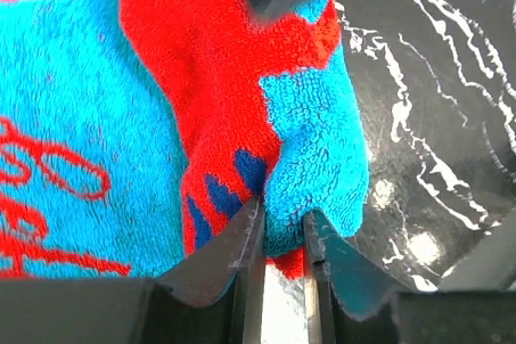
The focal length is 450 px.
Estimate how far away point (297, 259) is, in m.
0.131
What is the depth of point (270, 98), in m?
0.128
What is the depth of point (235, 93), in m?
0.131
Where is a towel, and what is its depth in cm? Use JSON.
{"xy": [260, 91], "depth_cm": 12.8}
